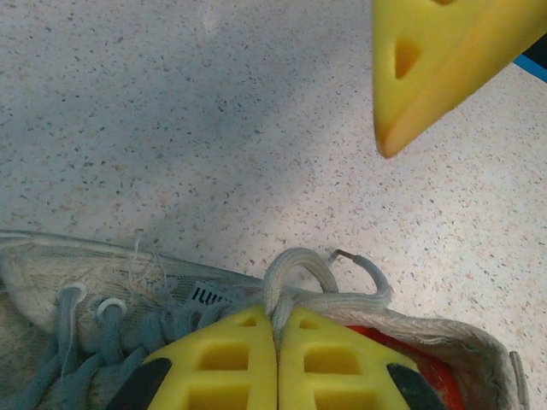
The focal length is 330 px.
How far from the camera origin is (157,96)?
0.766 ft

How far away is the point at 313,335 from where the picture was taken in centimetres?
7.4

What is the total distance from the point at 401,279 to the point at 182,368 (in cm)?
17.9

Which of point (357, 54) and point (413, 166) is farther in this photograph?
point (357, 54)

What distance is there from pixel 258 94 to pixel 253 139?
0.05 m

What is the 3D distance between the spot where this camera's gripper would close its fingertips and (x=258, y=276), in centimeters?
9.2

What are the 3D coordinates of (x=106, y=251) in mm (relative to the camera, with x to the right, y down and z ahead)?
(-63, 18, 125)

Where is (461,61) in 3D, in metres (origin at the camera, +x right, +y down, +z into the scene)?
(0.032, -0.024, 0.056)

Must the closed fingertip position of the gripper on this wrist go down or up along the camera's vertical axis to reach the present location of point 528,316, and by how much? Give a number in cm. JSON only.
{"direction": "down", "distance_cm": 4.2}

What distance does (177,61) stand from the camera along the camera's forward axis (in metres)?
0.26

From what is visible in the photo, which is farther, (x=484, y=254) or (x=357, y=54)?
(x=357, y=54)

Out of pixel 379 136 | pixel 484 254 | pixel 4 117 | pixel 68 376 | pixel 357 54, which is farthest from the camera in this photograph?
pixel 357 54

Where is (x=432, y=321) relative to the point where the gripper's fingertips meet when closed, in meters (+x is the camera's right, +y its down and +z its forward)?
(0.052, 0.005, 0.018)

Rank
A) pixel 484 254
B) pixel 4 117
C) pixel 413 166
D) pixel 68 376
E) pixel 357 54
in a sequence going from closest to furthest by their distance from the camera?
pixel 68 376 → pixel 4 117 → pixel 484 254 → pixel 413 166 → pixel 357 54

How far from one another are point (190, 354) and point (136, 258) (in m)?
0.07

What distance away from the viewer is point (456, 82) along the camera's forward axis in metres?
0.06

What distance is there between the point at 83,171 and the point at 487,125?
373 millimetres

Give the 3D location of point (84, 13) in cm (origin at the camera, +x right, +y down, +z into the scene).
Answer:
(-14.8, -15.0, 25.7)

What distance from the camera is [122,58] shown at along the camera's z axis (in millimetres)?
243

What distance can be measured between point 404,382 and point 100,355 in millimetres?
85

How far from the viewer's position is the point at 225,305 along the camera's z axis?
117 mm

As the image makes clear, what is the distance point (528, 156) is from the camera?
0.34 m

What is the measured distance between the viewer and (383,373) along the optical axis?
6.0 centimetres

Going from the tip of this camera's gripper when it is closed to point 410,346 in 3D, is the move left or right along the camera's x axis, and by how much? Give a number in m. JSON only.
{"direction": "right", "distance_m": 0.046}

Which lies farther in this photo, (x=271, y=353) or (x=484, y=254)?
(x=484, y=254)

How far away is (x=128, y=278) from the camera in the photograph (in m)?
0.12

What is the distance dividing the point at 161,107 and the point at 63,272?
146mm
